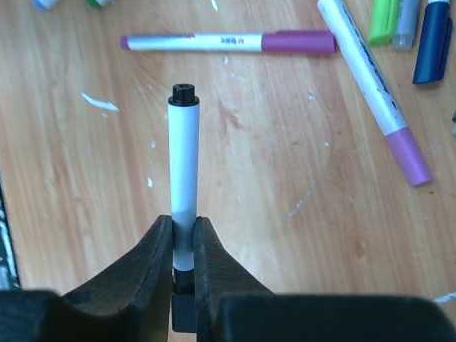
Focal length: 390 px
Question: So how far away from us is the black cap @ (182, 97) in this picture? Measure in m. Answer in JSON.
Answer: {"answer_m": 0.119}

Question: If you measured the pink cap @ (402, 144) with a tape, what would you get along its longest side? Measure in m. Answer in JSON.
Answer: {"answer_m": 0.030}

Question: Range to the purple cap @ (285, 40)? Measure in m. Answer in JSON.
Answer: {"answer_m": 0.226}

